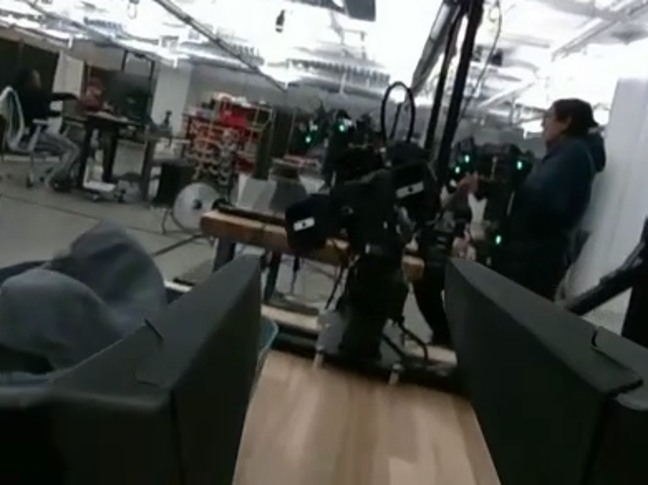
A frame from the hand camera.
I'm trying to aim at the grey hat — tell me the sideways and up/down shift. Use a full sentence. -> To center the grey hat on the tool axis, the gripper moves 0.210 m left and 0.169 m down.
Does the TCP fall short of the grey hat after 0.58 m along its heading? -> No.
